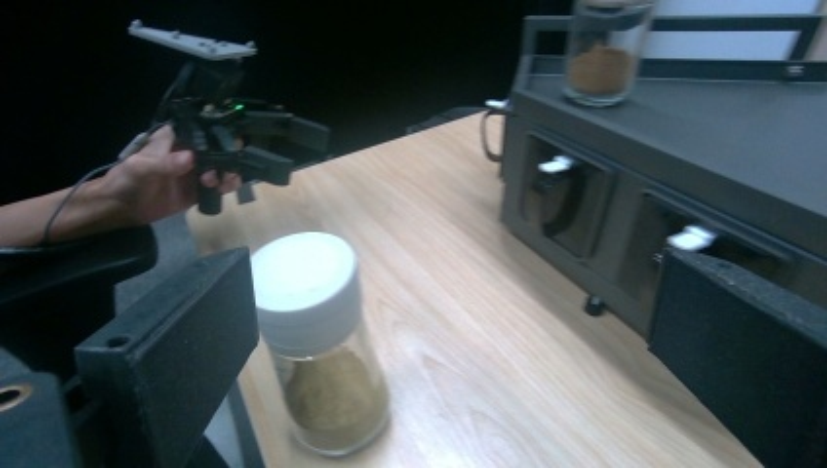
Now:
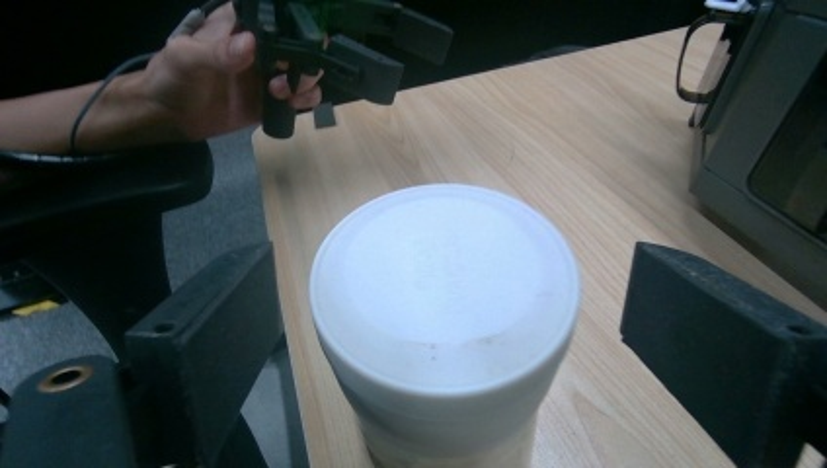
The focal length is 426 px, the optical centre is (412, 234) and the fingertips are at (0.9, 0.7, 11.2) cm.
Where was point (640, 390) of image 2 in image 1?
[464, 348]
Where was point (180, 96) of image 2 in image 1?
[134, 194]
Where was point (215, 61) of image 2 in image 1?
[163, 170]
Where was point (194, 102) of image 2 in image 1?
[144, 196]
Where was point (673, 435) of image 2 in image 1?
[481, 368]
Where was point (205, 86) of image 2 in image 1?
[154, 185]
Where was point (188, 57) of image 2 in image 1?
[143, 168]
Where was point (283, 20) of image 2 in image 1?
[210, 139]
